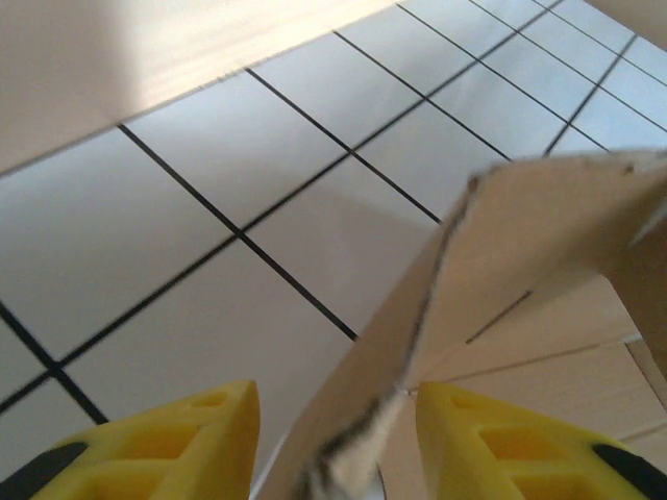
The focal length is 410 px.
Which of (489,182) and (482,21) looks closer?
(489,182)

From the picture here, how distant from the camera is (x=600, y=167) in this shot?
0.072 m

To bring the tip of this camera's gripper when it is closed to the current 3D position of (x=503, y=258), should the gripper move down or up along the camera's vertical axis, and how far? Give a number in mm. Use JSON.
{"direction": "up", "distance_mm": 33}

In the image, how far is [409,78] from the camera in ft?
1.100

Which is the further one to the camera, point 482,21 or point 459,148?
point 482,21

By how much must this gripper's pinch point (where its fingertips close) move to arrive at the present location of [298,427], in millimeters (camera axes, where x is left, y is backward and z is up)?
(15, -75, -38)

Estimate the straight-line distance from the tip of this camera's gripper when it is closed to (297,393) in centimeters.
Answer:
9.4

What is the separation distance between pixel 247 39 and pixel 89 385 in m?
0.226

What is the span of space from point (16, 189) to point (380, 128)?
0.714ft

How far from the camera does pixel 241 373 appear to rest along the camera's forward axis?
0.591ft

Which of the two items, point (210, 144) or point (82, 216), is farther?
point (210, 144)

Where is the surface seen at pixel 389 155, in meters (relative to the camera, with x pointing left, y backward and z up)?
(-0.039, -0.279, 0.065)

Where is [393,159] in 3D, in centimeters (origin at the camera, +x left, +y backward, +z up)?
(-4.2, -27.8, 6.2)

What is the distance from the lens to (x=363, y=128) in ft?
0.943

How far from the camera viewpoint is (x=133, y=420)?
0.073 m

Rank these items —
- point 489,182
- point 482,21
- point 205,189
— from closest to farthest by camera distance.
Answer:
point 489,182, point 205,189, point 482,21

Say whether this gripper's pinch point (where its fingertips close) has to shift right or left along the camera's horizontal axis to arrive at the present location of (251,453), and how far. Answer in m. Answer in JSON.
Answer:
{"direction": "left", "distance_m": 0.018}

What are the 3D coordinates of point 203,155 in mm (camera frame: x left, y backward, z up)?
(74, -238, 56)

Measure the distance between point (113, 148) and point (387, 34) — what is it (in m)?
0.257

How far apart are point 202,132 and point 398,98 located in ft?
0.505

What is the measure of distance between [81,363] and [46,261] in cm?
5.1

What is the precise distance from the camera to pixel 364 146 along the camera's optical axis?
27.8 centimetres

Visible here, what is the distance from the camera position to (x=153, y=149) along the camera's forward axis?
0.758ft

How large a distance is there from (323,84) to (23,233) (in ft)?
0.691

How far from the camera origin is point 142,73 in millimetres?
225

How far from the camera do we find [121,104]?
227mm

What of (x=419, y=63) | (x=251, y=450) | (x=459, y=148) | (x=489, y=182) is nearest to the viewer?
(x=489, y=182)
